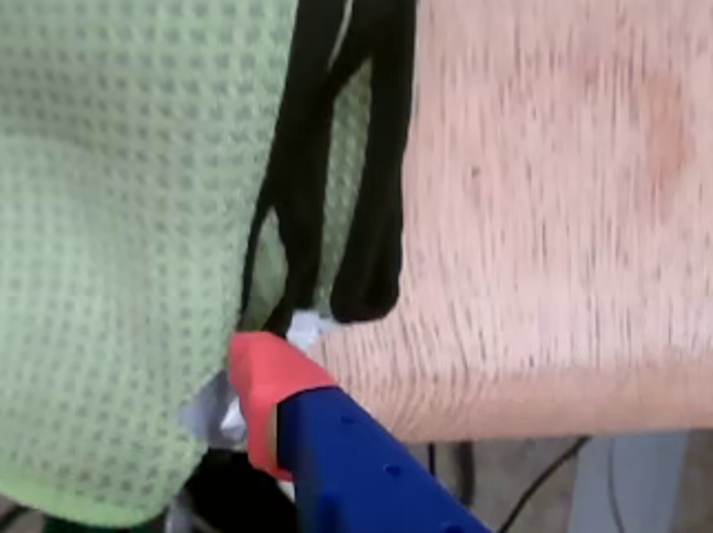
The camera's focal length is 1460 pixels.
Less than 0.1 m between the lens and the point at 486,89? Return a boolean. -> false
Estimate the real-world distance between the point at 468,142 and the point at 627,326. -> 0.044 m
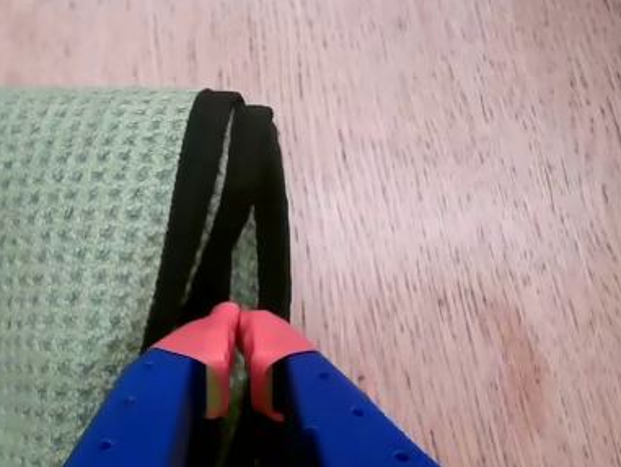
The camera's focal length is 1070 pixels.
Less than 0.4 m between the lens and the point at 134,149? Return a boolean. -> true
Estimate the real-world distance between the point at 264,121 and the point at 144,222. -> 0.031 m
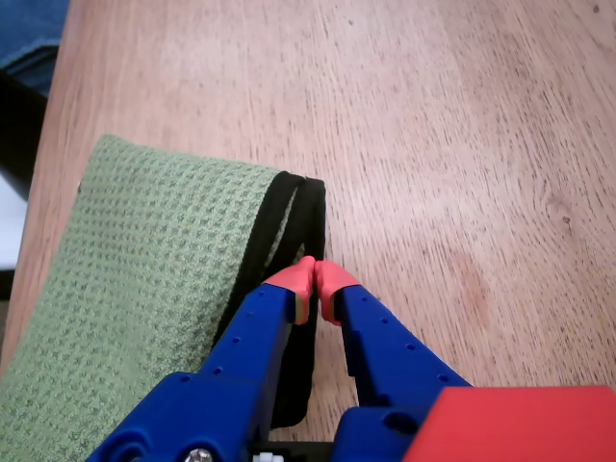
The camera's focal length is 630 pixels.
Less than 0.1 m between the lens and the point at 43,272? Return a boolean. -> false
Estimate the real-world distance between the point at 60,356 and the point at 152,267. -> 0.047 m
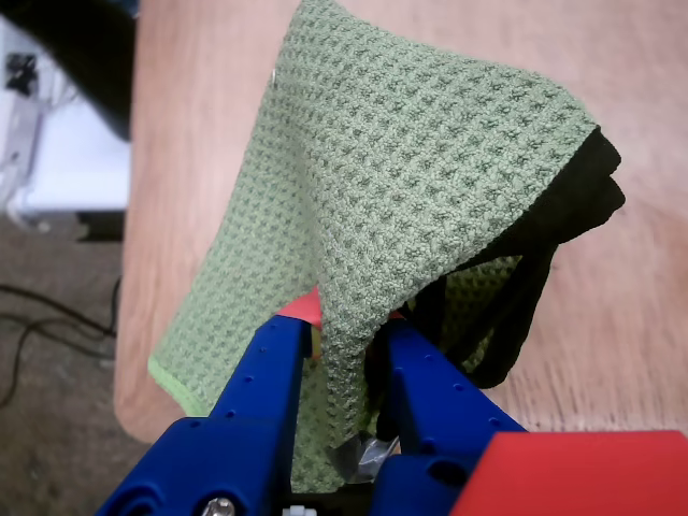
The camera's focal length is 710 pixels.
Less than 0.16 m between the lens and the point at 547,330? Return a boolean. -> false
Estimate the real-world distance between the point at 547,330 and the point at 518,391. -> 0.028 m
